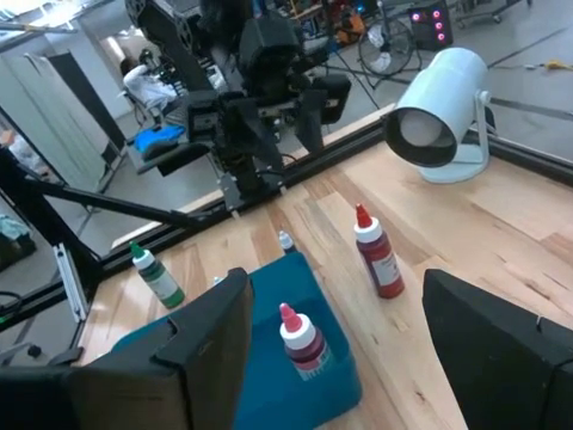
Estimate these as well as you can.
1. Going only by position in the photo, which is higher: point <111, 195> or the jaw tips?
point <111, 195>
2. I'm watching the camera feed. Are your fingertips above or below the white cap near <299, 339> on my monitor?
above
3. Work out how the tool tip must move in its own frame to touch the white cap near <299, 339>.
0.013 meters left, 0.149 meters down, 0.166 meters forward
